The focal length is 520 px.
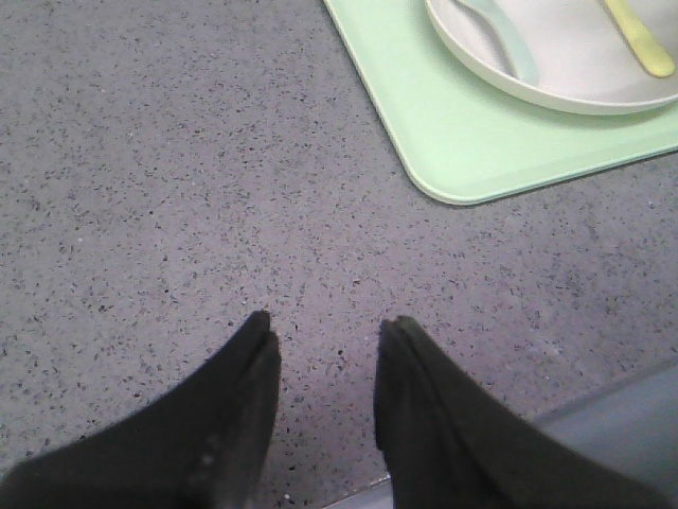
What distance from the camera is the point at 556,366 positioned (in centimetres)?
27.5

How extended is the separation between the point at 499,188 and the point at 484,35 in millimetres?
145

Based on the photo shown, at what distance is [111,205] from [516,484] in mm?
295

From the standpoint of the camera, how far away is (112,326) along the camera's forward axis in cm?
27.2

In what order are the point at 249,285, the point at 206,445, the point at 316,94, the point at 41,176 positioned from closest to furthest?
the point at 206,445
the point at 249,285
the point at 41,176
the point at 316,94

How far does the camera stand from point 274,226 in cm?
30.8

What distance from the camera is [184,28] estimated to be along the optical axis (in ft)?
1.283

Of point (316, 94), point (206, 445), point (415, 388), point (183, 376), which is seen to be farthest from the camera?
point (316, 94)

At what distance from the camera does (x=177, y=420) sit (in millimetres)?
74

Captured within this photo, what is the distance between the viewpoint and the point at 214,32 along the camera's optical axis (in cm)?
39.1

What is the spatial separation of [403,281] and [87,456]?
24.0 centimetres

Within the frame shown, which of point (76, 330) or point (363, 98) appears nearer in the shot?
point (76, 330)

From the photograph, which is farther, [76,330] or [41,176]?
[41,176]

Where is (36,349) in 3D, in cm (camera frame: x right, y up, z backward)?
(-15.2, -5.9, -26.3)

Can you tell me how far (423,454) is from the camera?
89 mm

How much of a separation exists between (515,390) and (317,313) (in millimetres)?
109

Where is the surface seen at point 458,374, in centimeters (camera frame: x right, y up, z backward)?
(2.1, -2.5, -9.2)

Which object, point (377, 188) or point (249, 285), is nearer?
point (249, 285)

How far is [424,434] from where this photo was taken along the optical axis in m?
0.089

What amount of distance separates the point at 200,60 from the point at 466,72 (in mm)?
193

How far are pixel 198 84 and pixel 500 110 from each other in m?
0.211

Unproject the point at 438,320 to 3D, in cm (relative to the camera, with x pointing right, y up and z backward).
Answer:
(5.4, -4.9, -28.4)

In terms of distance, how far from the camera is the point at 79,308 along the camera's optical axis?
27.6cm
